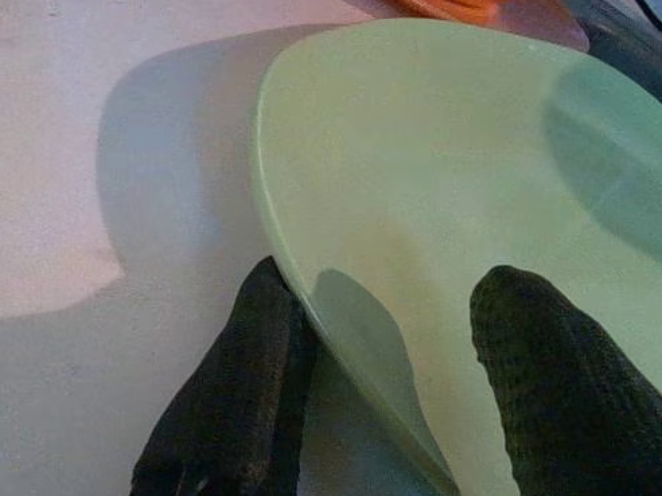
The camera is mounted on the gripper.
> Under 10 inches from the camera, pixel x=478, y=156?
Yes.
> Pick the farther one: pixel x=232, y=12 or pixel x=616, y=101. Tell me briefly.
It would be pixel x=616, y=101.
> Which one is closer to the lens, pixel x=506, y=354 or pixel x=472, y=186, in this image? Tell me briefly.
Pixel x=506, y=354 is the nearer one.
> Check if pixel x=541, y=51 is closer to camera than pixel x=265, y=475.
No.
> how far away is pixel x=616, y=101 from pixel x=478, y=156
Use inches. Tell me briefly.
~3.2 inches
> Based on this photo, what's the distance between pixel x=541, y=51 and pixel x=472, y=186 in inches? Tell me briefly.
About 2.6 inches.
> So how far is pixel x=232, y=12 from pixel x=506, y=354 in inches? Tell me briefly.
The distance is about 5.2 inches.
